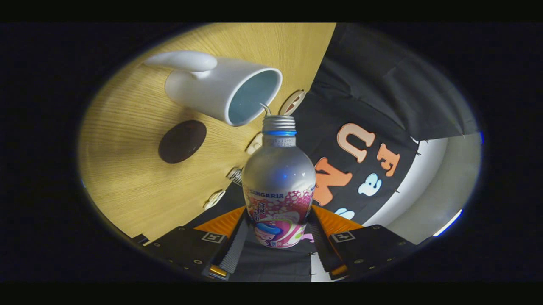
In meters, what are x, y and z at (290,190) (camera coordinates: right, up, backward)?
(0.011, -0.031, -0.099)

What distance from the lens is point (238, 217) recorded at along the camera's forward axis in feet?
0.375

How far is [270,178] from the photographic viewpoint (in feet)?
0.324

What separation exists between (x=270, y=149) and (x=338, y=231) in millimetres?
96

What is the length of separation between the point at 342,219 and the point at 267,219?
0.229 feet

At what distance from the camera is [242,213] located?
12.5 centimetres

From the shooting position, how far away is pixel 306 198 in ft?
0.362

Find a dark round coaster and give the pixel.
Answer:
[182, 141]

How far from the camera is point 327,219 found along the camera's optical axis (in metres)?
0.106

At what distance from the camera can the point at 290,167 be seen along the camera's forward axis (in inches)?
3.98

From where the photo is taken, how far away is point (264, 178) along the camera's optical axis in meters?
0.100

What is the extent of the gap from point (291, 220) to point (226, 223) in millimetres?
59

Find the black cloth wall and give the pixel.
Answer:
(382, 93)

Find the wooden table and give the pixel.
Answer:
(127, 169)

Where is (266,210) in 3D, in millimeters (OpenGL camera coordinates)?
(-8, -55, -108)

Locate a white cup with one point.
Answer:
(220, 87)

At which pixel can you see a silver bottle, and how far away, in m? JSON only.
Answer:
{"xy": [278, 182], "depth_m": 0.098}

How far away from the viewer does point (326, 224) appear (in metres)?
0.096

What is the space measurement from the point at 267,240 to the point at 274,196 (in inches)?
3.12
